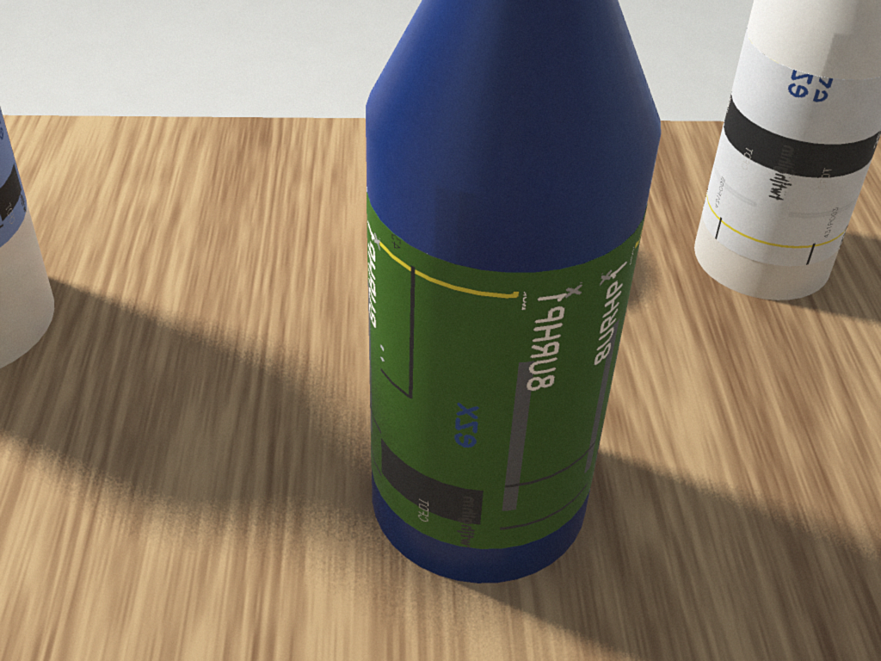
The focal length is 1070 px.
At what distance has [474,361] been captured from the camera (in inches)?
8.79

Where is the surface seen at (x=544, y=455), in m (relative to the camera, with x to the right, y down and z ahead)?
(0.024, 0.029, 0.246)

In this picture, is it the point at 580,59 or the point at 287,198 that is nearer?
the point at 580,59

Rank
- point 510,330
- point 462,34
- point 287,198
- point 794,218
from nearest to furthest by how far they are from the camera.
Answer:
1. point 462,34
2. point 510,330
3. point 794,218
4. point 287,198

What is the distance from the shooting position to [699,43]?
2121 millimetres

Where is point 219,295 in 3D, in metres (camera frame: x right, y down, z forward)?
(-0.074, -0.012, 0.357)

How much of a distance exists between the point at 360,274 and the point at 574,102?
185 millimetres

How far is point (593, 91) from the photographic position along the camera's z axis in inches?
7.59

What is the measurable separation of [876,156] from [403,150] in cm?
29.9

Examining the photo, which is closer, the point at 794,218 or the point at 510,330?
the point at 510,330

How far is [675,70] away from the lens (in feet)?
6.685

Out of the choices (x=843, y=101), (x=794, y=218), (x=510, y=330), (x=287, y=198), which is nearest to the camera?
(x=510, y=330)

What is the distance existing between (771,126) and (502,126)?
0.537 ft

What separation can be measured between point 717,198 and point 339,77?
1.694 m

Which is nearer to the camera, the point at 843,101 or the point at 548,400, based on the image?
the point at 548,400

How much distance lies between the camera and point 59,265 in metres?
0.366

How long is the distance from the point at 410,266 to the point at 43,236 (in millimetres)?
212

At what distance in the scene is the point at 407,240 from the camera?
0.212 metres

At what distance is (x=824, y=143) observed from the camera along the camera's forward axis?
1.057 feet

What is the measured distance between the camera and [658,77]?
2.013 metres

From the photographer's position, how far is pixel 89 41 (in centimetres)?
204.5

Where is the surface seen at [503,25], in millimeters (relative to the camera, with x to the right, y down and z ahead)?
(11, -53, 187)

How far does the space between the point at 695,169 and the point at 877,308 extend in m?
0.094
